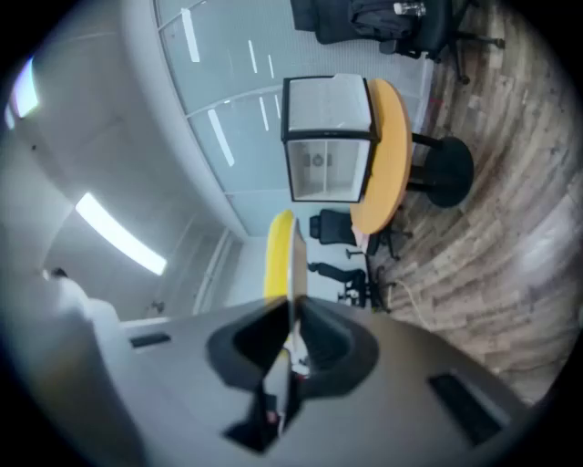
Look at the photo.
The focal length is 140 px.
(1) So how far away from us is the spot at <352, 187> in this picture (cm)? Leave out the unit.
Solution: 86.2
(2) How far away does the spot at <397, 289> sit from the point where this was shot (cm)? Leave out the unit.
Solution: 130.9
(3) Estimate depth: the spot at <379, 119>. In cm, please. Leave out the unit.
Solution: 46.1
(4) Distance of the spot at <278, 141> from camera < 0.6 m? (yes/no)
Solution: no
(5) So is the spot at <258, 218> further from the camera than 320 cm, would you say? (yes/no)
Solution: no
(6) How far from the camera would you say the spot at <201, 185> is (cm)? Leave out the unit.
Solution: 171.1
